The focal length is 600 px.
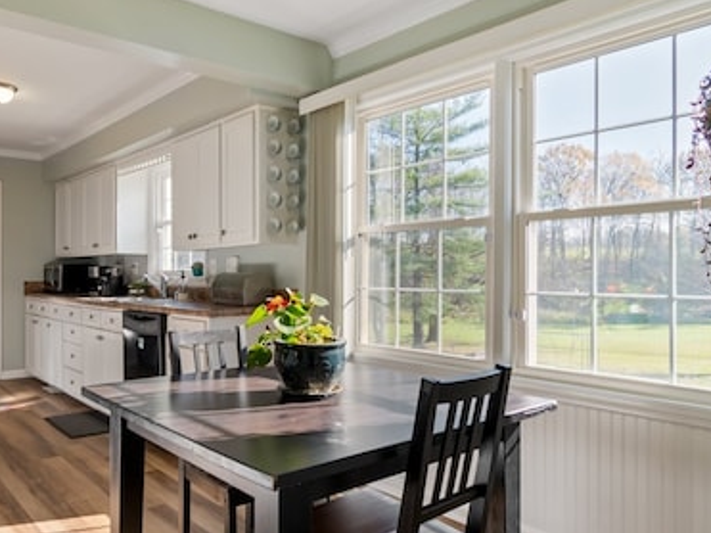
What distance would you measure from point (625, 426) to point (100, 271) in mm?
4895

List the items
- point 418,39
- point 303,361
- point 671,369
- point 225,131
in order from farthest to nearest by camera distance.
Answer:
1. point 225,131
2. point 418,39
3. point 671,369
4. point 303,361

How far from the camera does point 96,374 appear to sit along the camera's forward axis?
4.54m

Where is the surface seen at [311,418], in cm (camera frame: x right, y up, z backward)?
(-13, -44, -171)

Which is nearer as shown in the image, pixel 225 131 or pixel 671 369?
pixel 671 369

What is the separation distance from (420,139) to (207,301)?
207 centimetres

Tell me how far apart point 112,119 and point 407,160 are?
10.2 feet

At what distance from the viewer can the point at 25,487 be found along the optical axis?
3032 mm

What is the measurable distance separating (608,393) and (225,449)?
1634 millimetres

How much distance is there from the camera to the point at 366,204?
3382mm

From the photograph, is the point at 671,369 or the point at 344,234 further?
the point at 344,234

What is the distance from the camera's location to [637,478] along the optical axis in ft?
7.74

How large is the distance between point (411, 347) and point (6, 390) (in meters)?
4.40

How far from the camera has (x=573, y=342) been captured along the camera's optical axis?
2.61m

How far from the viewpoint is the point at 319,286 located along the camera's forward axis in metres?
3.42

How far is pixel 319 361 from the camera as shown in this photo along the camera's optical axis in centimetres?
195

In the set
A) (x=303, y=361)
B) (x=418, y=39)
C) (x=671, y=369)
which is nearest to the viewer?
(x=303, y=361)

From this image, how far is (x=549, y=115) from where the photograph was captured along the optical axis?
2.69 m

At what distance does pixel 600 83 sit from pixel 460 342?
1251mm

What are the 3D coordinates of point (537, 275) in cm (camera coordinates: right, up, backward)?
(76, -4, -272)

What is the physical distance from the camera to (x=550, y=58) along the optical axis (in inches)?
105

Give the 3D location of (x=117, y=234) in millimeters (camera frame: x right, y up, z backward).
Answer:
(-2219, 295, -5308)

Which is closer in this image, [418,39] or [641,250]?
[641,250]
